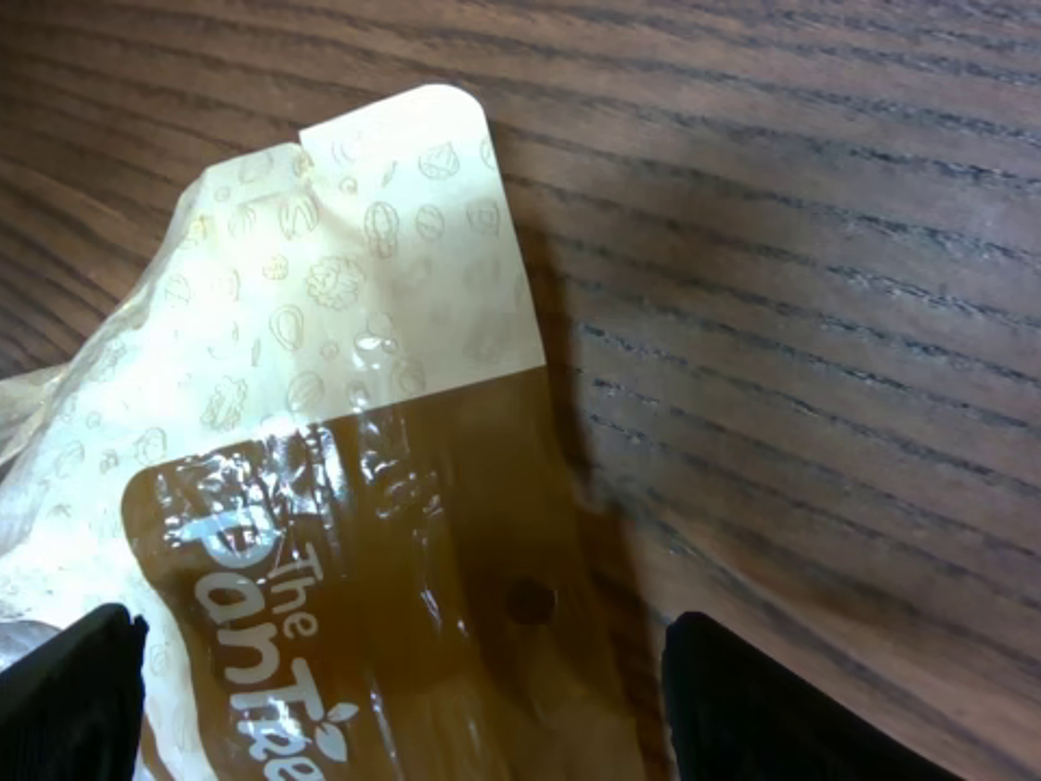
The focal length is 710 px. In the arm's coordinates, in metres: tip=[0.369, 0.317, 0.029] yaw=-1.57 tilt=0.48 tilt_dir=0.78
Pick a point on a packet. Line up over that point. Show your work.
Packet: at (285, 480)
Where the gripper would land: (436, 626)
Offset right in the picture ~ -0.021 m
Offset up in the picture ~ 0.021 m
Picture right, in the arm's axes = (cos(yaw), sin(yaw)) = (cos(-1.57), sin(-1.57)) = (0.001, -1.000)
Picture up, in the arm's axes = (-sin(yaw), cos(yaw)) = (1.000, 0.001)
Move = offset right * picture right + offset up * picture up = -0.021 * (0.001, -1.000) + 0.021 * (1.000, 0.001) = (0.021, 0.021) m
Target = tip + move = (0.369, 0.317) + (0.021, 0.021) = (0.390, 0.338) m
Length of the move = sqrt(0.021**2 + 0.021**2) = 0.030 m
Lined up before the move (within 0.02 m)? 0.030 >= 0.02, so no
